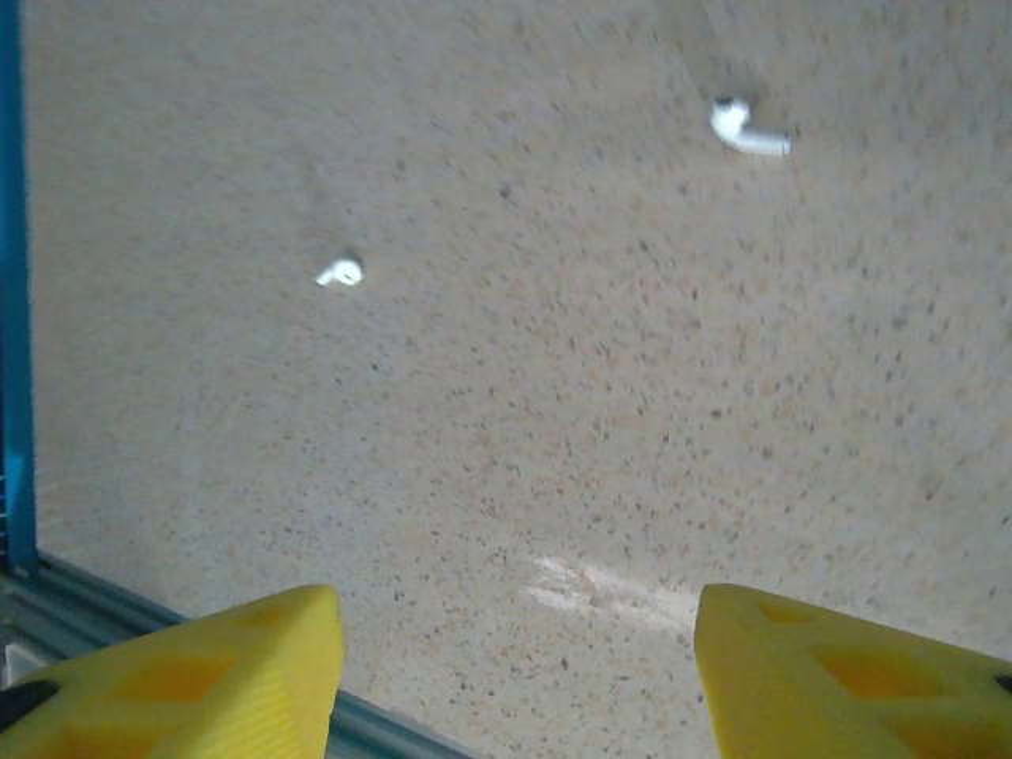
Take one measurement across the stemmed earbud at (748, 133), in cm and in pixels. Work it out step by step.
Physical span ≈ 3.0 cm
Edges: (713, 104), (775, 156)
Span in the image = √((775 - 713)² + (156 - 104)²) = 81 px
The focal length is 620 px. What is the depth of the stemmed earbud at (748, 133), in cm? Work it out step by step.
Depth = focal length × physical span / span in the image = 620 × 3.0 / 81 = 23.0 cm
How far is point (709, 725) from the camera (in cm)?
25.6
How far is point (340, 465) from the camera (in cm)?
35.0
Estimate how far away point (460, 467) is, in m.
0.310
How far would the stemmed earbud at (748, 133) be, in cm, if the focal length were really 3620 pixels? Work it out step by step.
Depth = focal length × physical span / span in the image = 3620 × 3.0 / 81 = 134.1 cm
